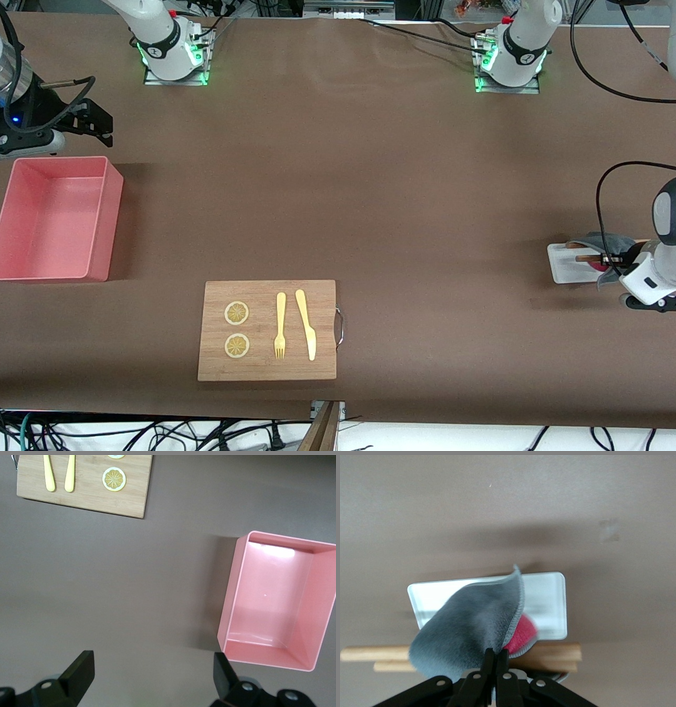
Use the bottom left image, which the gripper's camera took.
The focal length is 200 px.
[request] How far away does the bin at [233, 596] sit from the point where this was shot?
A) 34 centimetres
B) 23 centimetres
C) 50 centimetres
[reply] C
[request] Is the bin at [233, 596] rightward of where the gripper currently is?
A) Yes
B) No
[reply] A
